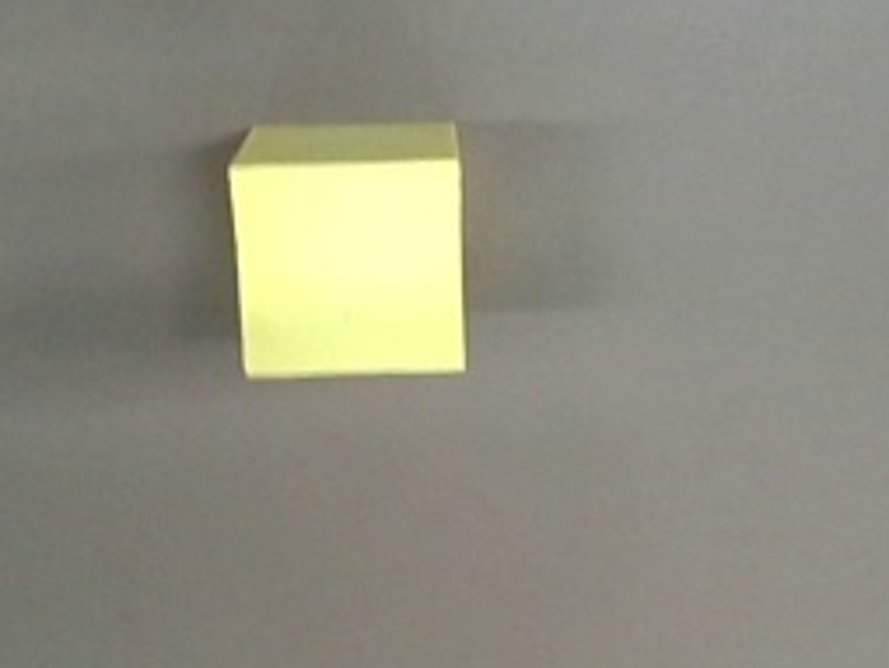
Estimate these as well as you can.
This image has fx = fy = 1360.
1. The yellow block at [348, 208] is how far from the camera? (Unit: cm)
36.3 cm
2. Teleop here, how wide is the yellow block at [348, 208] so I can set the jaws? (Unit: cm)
5.9 cm
